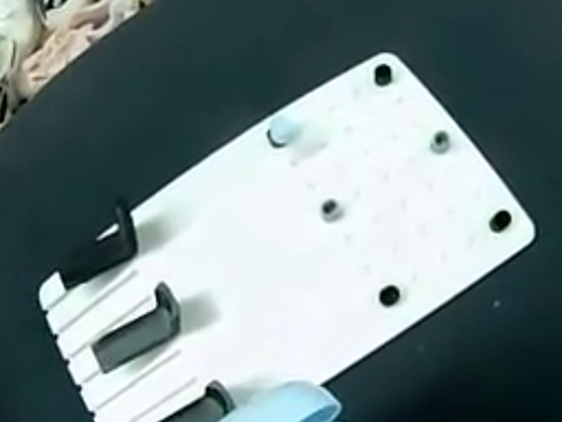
| the point at (332, 78) z distance from camera | 313 mm |
| the point at (18, 141) z distance from camera | 361 mm |
| the point at (330, 304) z distance from camera | 257 mm |
| the point at (541, 148) z distance from camera | 271 mm |
| the point at (53, 251) z distance from camera | 317 mm |
| the point at (220, 137) z distance from camera | 315 mm |
| the point at (53, 251) → the point at (541, 148) length | 349 mm |
| the point at (321, 315) camera depth | 257 mm |
